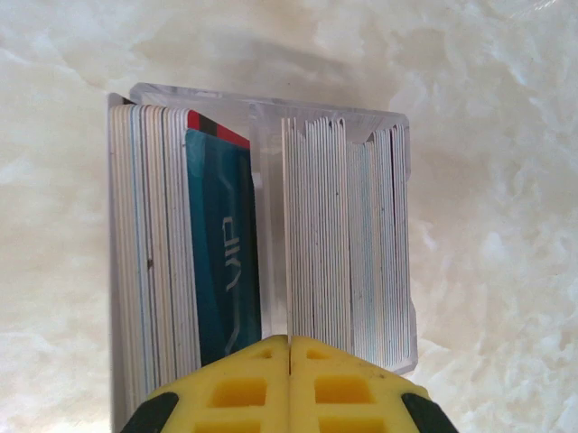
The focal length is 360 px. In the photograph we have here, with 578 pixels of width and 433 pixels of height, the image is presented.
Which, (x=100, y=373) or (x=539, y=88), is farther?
(x=539, y=88)

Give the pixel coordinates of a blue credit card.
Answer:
(221,253)

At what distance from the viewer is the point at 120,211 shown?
8.4cm

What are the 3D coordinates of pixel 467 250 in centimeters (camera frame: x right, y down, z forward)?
(10.5, 1.8, 20.9)

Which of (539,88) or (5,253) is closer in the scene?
(5,253)

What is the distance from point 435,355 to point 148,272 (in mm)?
178

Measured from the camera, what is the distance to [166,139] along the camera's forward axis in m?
0.089

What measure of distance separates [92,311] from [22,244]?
3.8cm

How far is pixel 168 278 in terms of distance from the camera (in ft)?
0.289

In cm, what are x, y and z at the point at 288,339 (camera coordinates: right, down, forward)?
(0.0, 2.9, 8.7)

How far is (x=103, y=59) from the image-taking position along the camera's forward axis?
146 mm

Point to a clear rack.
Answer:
(262,108)

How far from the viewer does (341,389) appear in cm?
7.1

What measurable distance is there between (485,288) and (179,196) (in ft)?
0.649

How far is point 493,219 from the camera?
215 millimetres

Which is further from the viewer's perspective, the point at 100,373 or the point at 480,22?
the point at 480,22

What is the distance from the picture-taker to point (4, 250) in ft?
0.447

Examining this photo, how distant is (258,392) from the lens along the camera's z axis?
71 millimetres

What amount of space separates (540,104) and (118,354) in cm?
27.0
